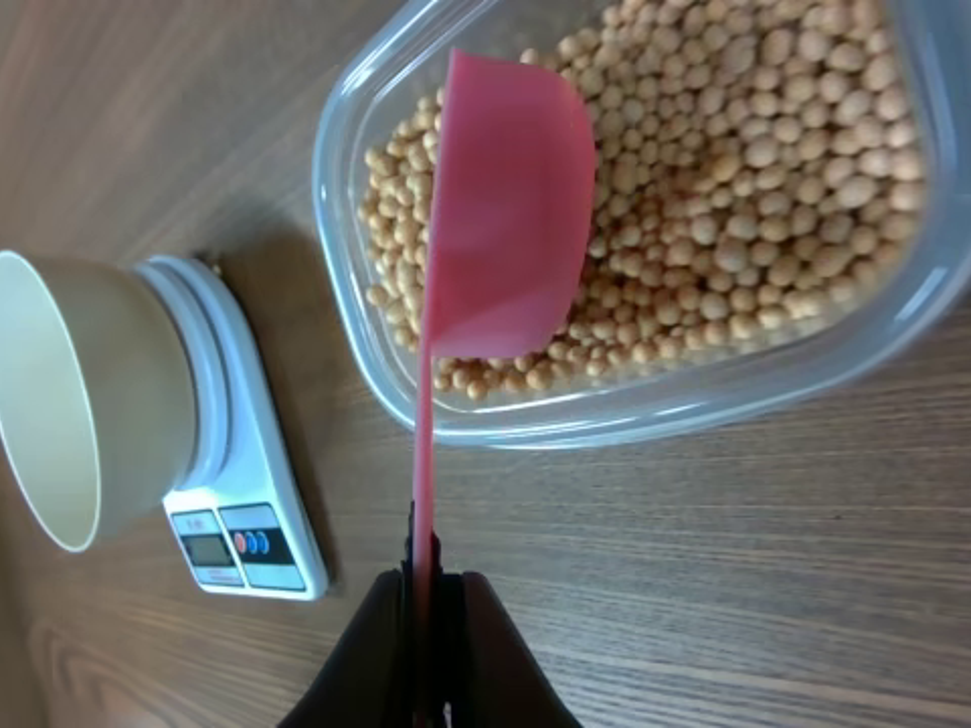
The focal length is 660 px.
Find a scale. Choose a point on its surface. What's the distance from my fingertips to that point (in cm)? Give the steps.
Where the fingertips would meet: at (432, 604), depth ≈ 9.5 cm
Scale: at (235, 516), depth ≈ 39.3 cm
Forward = object depth - fingertip depth = 39.3 - 9.5 = 29.8 cm
Right of the fingertips ≈ -11.9 cm
Down from the fingertips ≈ 5.7 cm
Distance = sqrt(forward^2 + right^2 + down^2) = sqrt(29.8^2 + (-11.9)^2 + 5.7^2) = 32.6 cm
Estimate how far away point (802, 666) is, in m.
0.202
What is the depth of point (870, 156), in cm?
13.6
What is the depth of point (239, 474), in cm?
37.4
